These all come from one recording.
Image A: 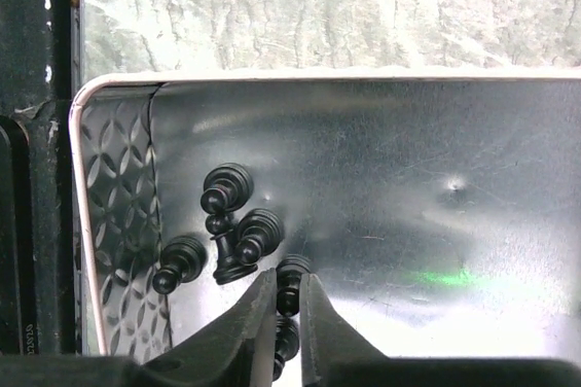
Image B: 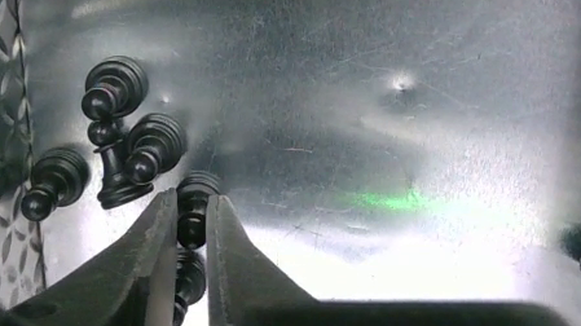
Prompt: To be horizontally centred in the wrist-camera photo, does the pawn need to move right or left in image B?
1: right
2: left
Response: 1

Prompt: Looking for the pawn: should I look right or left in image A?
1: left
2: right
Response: 1

